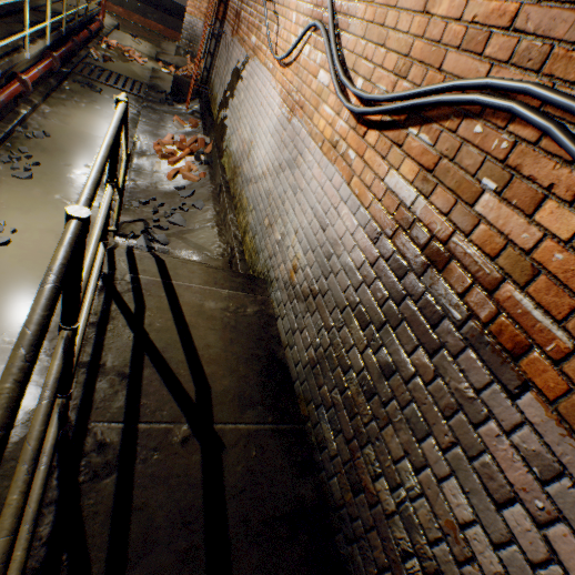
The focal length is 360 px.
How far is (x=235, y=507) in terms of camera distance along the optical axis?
1.81m

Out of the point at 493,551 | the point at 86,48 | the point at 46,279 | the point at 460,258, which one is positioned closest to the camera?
the point at 46,279

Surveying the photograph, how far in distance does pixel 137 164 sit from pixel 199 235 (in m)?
2.35

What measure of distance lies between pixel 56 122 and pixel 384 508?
299 inches

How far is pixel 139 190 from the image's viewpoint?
539cm

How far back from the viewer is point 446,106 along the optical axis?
1536 millimetres

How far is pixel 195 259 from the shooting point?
14.2 feet

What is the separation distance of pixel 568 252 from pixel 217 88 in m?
8.65

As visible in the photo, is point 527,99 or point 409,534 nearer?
point 527,99

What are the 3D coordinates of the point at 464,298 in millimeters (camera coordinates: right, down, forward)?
(692, 41, 1409)

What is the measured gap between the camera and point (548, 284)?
1.13 meters

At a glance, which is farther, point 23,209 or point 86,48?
point 86,48

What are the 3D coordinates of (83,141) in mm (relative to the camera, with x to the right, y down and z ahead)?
(-3569, -2552, 6122)

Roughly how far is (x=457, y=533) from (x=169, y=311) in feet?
6.97

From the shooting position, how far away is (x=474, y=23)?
147 centimetres

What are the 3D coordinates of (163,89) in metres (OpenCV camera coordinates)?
(-3.52, -5.61, 9.96)

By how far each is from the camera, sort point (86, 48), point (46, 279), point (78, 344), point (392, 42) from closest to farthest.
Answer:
1. point (46, 279)
2. point (78, 344)
3. point (392, 42)
4. point (86, 48)

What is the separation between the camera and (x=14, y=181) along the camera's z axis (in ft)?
15.0

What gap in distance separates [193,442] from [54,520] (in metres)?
0.68

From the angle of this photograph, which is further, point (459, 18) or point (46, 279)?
point (459, 18)

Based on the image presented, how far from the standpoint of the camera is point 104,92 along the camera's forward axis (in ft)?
27.3

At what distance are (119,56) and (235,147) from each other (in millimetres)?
8765
